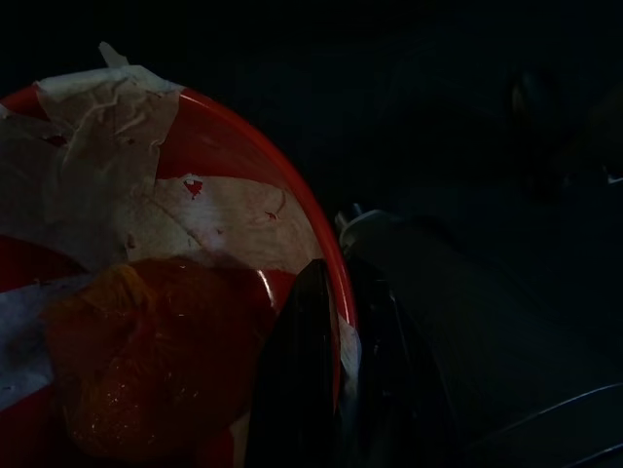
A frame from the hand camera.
<question>If you measured straight from pixel (63, 391) to pixel (66, 334) with a ruler, what would you get, in inches?</question>
<answer>0.9in</answer>
<question>If you measured straight from pixel (491, 103) to pixel (136, 421) with a ruler, what would you get, in inches?</question>
<answer>24.0in</answer>
<question>If you measured straight from pixel (97, 421) to pixel (135, 313) with a ruler, what would you get, in inches?</question>
<answer>1.3in</answer>
<question>Estimate depth: pixel (135, 313). Measure in inches.</question>
<answer>4.9in</answer>
